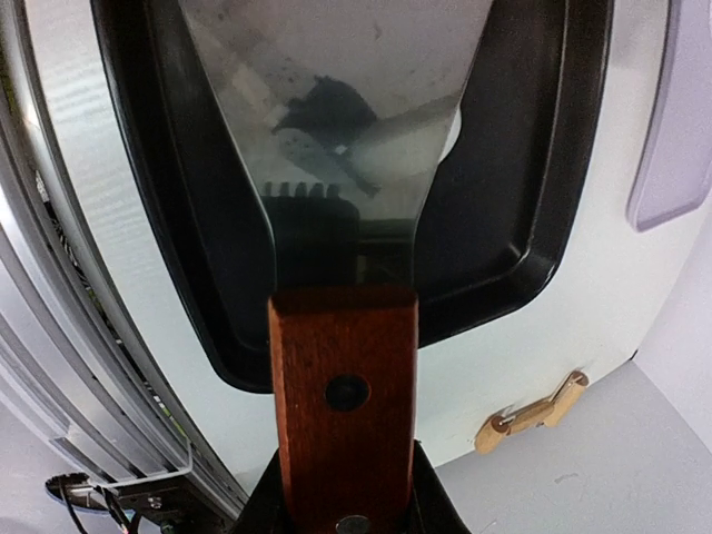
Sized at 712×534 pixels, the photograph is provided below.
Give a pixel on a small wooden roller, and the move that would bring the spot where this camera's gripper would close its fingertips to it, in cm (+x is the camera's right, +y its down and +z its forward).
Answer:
[534, 414], offset (25.8, 15.0, 36.6)

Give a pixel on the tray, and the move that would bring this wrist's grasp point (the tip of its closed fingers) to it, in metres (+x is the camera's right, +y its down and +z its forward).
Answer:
(523,223), offset (0.122, -0.083, 0.151)

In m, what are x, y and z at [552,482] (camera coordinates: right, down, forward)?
(0.319, 0.335, 0.475)

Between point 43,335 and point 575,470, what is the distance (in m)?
0.687

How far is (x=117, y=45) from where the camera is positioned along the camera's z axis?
95 millimetres

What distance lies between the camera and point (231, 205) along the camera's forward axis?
168 mm

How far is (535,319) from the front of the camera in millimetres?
332

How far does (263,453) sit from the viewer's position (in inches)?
12.03

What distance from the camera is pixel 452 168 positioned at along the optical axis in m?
0.198

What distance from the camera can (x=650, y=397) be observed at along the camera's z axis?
562 millimetres

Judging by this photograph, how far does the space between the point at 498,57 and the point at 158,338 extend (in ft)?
0.785

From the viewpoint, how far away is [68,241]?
5.88 inches

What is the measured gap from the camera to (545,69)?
178mm

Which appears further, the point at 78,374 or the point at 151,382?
the point at 151,382

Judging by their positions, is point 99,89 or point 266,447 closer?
point 99,89

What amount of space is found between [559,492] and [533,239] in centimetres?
46.3

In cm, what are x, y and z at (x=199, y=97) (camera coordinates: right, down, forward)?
(-5.9, -6.8, 13.5)

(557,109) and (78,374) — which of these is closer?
(78,374)

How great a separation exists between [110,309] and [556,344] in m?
0.426
